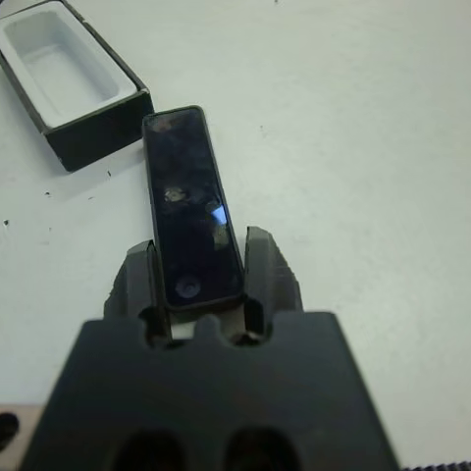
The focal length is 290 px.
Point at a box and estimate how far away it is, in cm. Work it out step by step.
Pixel: (112, 103)
Endpoints: (23, 104), (114, 52)
Span in pixels = √((114 - 23)² + (104 - 52)²) = 105 px
Physical span ≈ 4.7 cm
Distance = focal length × physical span / span in pixels = 290 × 4.7 / 105 = 13.0 cm
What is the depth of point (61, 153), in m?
0.125
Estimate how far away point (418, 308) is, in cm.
10.5
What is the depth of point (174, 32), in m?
0.179
